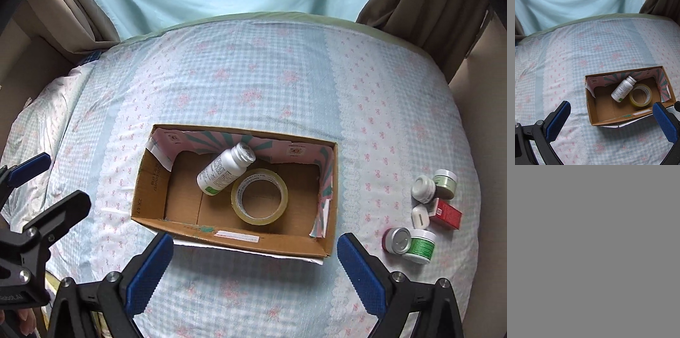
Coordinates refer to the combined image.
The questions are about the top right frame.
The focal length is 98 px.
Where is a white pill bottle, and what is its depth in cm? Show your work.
Pixel: (622, 90)
Edge pixels: (614, 100), (632, 78)
Span in the image = sqrt((632 - 614)**2 + (100 - 78)**2) = 28 px
Physical span ~ 10.6 cm
Depth = focal length * physical span / span in the image = 98 * 10.6 / 28 = 37.1 cm
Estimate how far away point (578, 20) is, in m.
0.62
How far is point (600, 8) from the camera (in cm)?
79.2
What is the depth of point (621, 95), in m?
0.36
